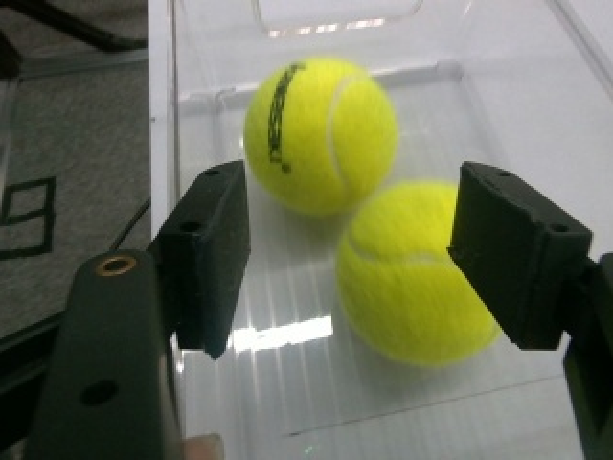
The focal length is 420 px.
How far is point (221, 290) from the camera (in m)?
0.086
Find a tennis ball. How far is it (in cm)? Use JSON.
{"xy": [320, 131], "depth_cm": 16.1}
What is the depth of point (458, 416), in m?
0.162
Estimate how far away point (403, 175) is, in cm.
21.9
